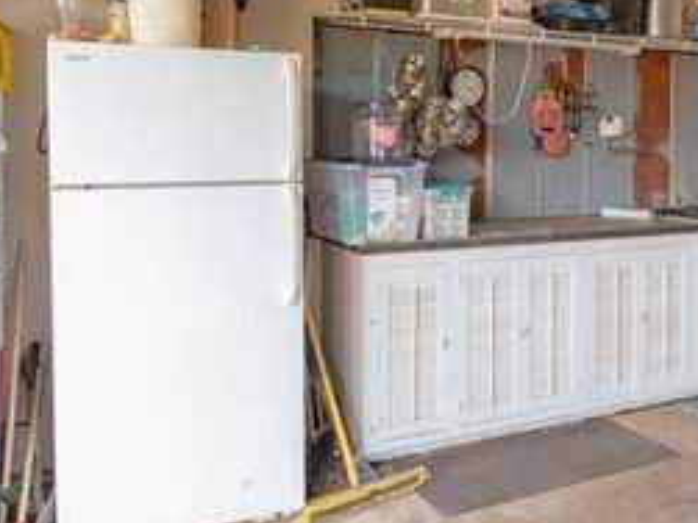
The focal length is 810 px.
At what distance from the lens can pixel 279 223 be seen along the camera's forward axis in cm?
290

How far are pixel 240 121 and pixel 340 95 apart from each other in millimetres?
1167

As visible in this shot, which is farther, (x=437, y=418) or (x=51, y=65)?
(x=437, y=418)

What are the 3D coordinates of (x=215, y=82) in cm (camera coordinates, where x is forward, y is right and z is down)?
(275, -42, -60)

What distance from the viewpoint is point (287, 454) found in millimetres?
3041

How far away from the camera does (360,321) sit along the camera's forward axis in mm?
3392

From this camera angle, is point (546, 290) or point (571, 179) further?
point (571, 179)

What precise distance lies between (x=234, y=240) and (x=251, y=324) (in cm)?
30

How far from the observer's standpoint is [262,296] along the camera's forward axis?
9.59ft

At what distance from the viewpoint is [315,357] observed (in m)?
3.46

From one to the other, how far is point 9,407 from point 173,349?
647mm

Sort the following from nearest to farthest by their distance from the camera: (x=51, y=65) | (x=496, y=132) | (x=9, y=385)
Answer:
1. (x=51, y=65)
2. (x=9, y=385)
3. (x=496, y=132)

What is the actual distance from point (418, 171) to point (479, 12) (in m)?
0.95

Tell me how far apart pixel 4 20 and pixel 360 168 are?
151 cm

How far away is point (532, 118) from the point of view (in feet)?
13.8

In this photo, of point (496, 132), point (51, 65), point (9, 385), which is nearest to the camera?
point (51, 65)

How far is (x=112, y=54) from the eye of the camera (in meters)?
2.64

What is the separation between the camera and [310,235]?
150 inches

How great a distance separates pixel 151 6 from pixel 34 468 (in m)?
1.66

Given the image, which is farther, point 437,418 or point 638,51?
point 638,51

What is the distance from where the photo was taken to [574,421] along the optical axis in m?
3.81

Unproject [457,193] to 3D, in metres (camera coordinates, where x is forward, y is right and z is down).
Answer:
(3.48, 0.48, -0.30)

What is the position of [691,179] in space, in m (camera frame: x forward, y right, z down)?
(4.65, 2.10, -0.50)
